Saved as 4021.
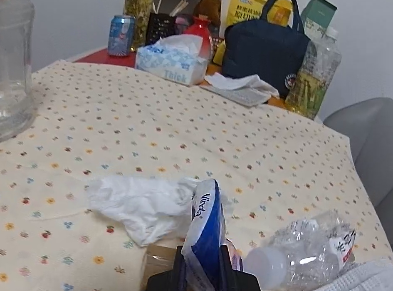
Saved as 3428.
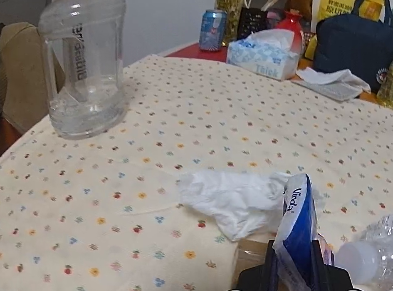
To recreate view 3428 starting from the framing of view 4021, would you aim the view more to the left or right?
left
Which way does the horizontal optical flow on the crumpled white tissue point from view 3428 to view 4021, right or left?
left
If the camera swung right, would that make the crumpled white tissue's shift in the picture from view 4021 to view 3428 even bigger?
no
